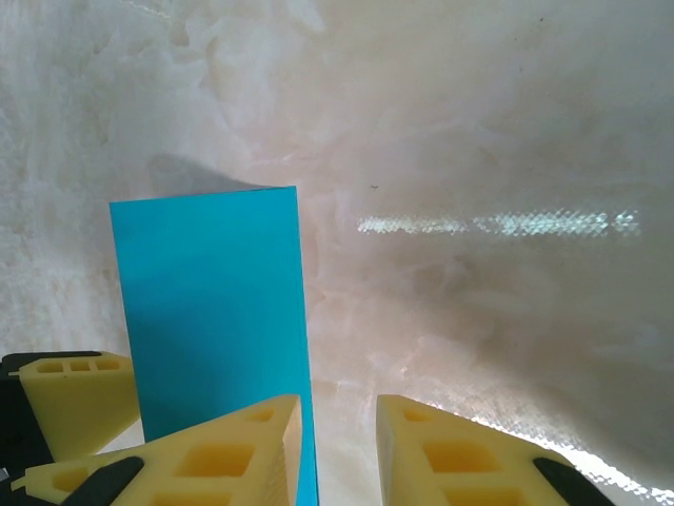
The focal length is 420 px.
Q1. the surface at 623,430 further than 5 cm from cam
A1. yep

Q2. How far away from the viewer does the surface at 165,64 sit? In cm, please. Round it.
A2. 17 cm

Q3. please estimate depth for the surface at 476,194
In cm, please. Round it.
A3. 10 cm

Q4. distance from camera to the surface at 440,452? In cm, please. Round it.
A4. 7 cm

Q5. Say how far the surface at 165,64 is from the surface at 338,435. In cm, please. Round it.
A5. 16 cm

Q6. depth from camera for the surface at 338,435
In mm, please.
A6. 139 mm

